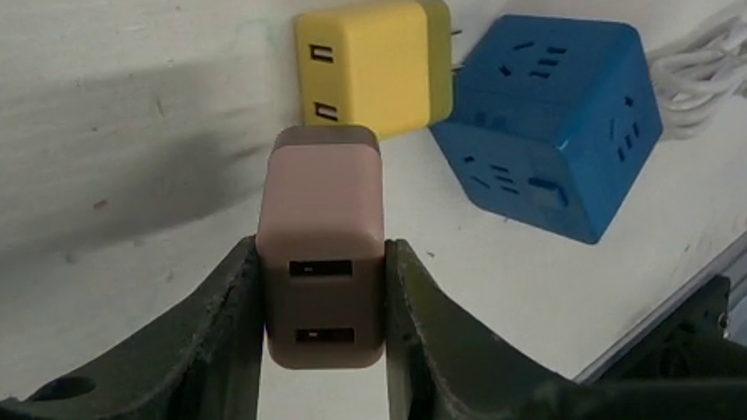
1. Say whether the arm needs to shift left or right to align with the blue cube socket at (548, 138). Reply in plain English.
From what I can see, right.
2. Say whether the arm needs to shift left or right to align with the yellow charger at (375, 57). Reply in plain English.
From what I can see, right.
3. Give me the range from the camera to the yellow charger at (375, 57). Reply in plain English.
Its depth is about 19.1cm.
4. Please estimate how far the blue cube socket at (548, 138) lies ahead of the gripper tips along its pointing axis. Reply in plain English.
Estimated 6.0cm.
